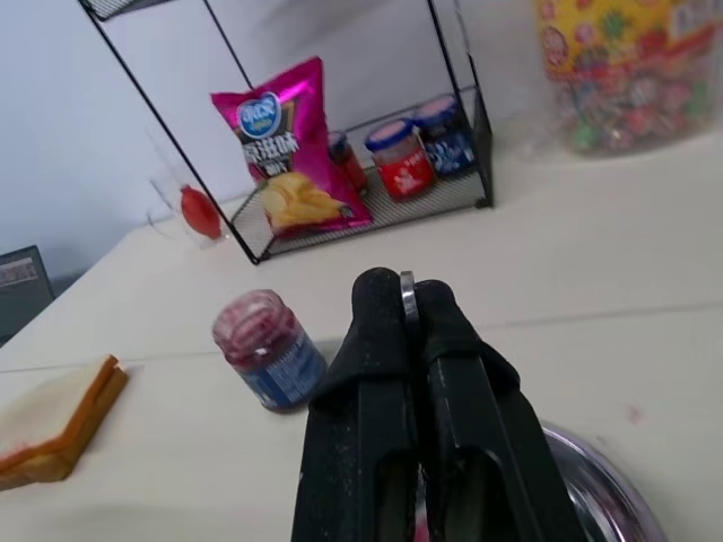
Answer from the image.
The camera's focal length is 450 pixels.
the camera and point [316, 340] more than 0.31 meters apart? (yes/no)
Yes

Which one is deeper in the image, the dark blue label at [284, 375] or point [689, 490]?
dark blue label at [284, 375]

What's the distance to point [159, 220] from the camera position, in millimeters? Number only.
906

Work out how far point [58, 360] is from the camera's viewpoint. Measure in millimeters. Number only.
595

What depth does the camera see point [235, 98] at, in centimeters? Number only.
48.3

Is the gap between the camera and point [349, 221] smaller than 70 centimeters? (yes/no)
Yes

